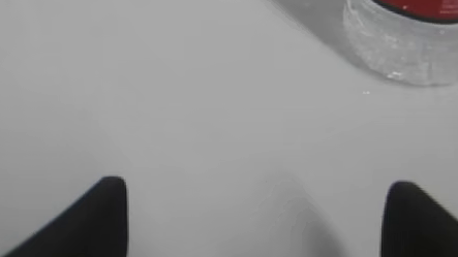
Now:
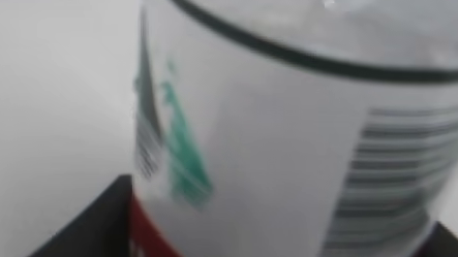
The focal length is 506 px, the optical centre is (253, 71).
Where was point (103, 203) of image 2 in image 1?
on the gripper
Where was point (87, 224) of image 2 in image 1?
on the gripper
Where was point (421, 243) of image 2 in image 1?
on the gripper
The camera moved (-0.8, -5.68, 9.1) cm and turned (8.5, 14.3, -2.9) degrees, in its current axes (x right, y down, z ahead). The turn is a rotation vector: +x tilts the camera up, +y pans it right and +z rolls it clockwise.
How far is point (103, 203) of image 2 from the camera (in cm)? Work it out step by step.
Same point in image 1: it moves with the camera, so can't triangulate
Depth by eye ≈ 10.1 cm
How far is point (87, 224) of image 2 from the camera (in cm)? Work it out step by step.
Same point in image 1: it moves with the camera, so can't triangulate
Depth by eye ≈ 9.2 cm
